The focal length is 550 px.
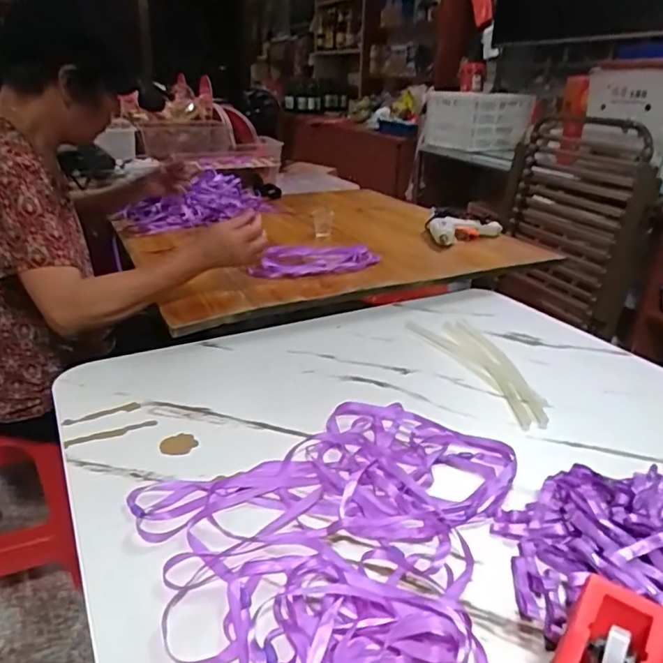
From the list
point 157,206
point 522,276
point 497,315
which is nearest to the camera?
point 497,315

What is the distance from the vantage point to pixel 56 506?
4.058 feet

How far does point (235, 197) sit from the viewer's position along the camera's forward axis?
148.5cm

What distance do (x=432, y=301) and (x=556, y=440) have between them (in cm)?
45.5

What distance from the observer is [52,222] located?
0.886m

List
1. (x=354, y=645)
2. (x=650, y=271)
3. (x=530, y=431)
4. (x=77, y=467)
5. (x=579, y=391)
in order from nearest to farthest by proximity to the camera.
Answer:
1. (x=354, y=645)
2. (x=77, y=467)
3. (x=530, y=431)
4. (x=579, y=391)
5. (x=650, y=271)

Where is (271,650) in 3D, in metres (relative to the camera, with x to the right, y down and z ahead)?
(-0.044, 0.233, 0.401)

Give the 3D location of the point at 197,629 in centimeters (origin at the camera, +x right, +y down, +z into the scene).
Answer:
(-10.1, 22.5, 41.5)

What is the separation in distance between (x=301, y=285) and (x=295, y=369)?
0.246 m

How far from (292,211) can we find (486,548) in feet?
4.037

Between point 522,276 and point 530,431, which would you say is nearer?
point 530,431

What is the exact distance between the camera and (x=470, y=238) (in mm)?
1244

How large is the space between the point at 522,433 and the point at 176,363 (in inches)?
19.84

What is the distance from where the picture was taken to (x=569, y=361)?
84.9 centimetres

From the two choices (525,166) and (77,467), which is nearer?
(77,467)

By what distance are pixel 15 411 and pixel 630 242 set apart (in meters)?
1.716

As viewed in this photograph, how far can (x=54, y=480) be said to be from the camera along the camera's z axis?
118.6 centimetres

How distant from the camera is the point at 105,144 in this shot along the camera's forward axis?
5.709 feet

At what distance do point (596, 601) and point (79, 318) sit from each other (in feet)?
2.504

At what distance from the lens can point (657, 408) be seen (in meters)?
0.719

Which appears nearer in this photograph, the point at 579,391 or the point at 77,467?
the point at 77,467

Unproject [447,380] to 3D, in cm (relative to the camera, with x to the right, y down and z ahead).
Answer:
(16.4, 7.0, 77.8)

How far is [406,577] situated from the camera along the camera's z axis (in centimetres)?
46.5
